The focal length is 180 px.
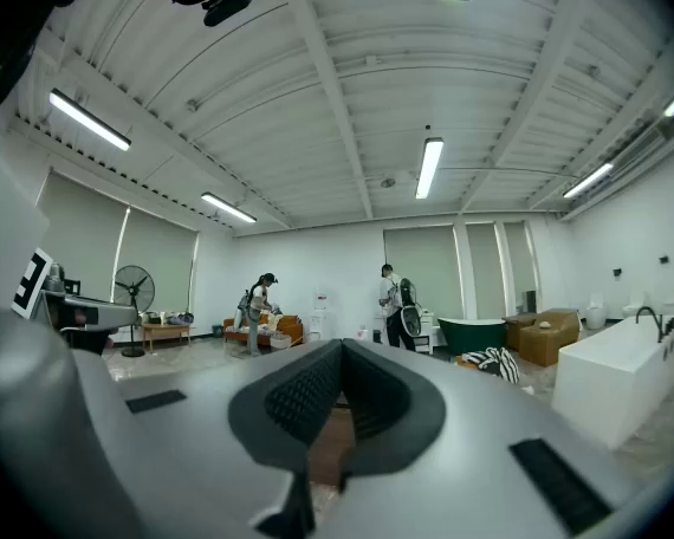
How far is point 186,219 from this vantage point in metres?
3.316

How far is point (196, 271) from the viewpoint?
3.639m

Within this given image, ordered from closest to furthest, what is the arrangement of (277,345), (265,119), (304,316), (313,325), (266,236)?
(265,119) → (277,345) → (313,325) → (304,316) → (266,236)

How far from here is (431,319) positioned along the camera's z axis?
8.902 feet

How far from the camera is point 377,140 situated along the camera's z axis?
1728 millimetres

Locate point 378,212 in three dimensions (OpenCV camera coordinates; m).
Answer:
(0.858, -1.174, 3.467)

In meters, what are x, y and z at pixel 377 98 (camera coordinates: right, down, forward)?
(0.358, -1.566, 1.199)

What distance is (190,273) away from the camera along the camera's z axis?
11.683 feet

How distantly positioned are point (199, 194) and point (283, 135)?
2260mm

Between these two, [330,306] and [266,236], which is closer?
[330,306]

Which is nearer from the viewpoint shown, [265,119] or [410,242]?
[265,119]

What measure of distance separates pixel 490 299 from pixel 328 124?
413.9cm

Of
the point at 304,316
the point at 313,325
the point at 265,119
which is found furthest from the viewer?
the point at 304,316

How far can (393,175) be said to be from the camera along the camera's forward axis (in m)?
2.010

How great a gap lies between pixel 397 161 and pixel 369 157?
40.3cm

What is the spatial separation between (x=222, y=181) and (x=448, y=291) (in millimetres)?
4413

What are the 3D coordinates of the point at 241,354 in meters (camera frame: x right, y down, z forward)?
(-1.744, 1.563, 2.948)

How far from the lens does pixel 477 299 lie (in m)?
3.010

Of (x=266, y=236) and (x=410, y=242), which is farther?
(x=266, y=236)

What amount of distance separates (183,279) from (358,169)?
4.255 meters

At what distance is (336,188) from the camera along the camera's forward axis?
279.9cm

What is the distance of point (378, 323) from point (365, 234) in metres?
1.856

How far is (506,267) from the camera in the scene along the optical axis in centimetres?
281.4
